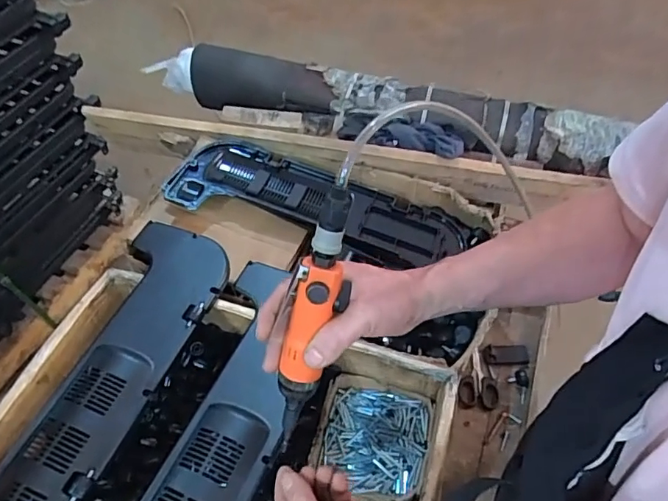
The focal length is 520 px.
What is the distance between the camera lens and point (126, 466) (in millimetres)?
713

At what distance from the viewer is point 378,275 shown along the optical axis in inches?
19.00

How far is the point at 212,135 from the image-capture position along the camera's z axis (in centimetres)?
96.6

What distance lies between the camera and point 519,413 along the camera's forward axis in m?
0.855

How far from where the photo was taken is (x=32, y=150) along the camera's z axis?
1677 mm

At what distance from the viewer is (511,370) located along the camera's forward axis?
887 millimetres

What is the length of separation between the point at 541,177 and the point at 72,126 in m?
1.435

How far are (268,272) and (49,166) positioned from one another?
1.363m

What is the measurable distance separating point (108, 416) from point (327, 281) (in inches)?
13.75

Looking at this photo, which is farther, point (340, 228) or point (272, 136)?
point (272, 136)

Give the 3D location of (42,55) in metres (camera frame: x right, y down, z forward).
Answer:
(-0.794, -0.529, 1.421)

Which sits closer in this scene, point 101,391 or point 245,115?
point 101,391

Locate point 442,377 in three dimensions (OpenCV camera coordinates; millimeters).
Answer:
(138, 161, 662)

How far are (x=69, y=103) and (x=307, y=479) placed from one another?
58.02 inches

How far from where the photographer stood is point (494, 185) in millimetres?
918

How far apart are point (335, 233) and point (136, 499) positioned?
0.503 m

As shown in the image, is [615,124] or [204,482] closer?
[204,482]

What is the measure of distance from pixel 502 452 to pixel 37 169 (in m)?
1.671

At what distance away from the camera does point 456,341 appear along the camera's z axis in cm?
78.0

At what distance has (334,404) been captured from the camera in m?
0.776

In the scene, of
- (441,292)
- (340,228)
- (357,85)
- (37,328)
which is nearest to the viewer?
(340,228)

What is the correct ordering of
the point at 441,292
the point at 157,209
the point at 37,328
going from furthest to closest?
the point at 37,328
the point at 157,209
the point at 441,292

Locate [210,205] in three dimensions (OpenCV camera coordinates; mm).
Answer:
(-207, -76, 876)
